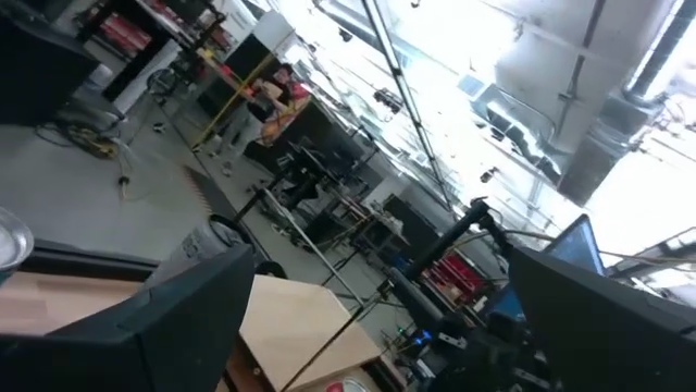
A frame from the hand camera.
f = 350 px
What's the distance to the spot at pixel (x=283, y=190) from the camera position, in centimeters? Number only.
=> 485.5
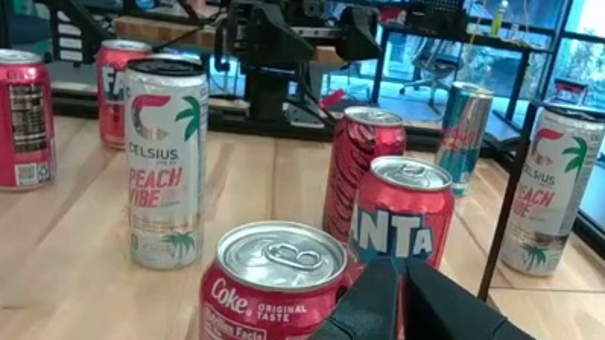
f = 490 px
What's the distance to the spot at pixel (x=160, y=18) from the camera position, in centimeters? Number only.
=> 218.0
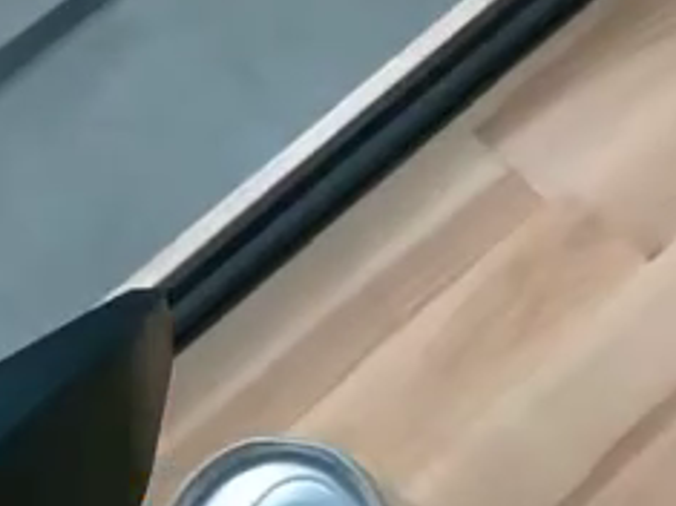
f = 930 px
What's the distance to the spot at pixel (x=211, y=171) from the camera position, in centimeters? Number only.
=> 140.3
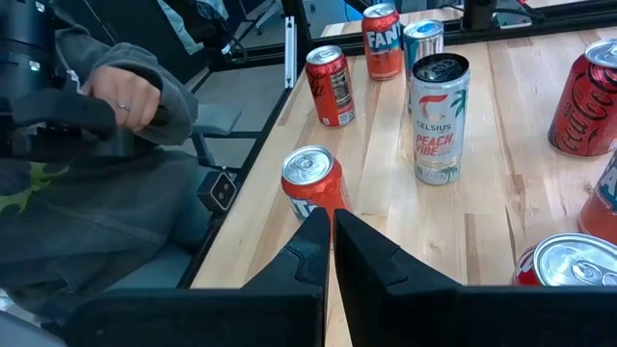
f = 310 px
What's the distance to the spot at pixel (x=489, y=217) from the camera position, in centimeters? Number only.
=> 35.7
